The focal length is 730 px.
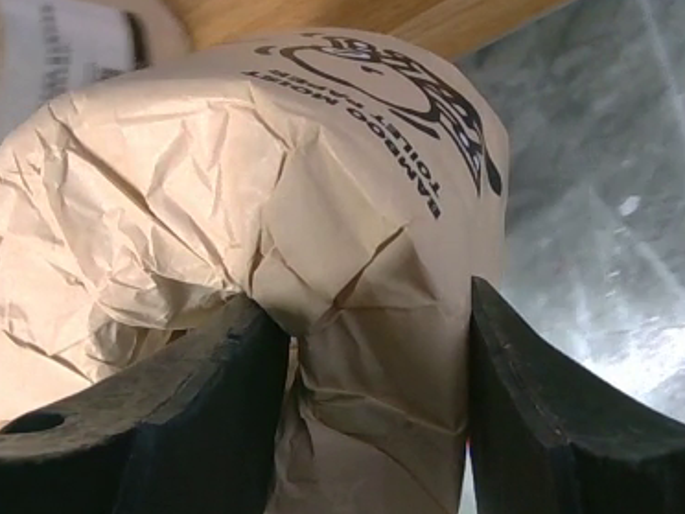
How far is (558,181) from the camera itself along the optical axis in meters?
0.267

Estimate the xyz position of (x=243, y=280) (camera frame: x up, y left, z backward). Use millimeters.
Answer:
(-4, 16, -120)

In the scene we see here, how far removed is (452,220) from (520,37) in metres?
0.167

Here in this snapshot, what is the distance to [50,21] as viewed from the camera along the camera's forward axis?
24.0 centimetres

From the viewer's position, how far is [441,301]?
0.113 metres

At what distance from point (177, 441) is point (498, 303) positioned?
64 millimetres

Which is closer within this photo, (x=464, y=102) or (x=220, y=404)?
(x=220, y=404)

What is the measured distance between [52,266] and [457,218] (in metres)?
0.071

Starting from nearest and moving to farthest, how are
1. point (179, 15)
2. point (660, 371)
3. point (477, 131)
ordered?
1. point (477, 131)
2. point (660, 371)
3. point (179, 15)

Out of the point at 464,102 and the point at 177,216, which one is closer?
the point at 177,216

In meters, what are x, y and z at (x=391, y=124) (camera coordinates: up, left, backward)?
(0.023, -0.008, -0.122)

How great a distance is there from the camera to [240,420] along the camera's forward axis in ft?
0.350

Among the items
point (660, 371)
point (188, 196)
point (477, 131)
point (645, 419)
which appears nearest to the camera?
point (645, 419)

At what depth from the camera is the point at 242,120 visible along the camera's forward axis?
0.369 feet

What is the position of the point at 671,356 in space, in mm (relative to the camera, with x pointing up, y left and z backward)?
(-37, -122, -261)

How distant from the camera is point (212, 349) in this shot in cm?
10.5

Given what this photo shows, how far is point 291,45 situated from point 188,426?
0.277ft

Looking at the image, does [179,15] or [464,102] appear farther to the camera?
[179,15]

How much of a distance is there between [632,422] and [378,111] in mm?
69

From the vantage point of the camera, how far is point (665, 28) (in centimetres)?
24.0

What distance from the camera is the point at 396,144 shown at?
11.8cm

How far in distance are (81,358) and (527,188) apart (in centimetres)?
18.6

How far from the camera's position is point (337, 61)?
0.453 ft
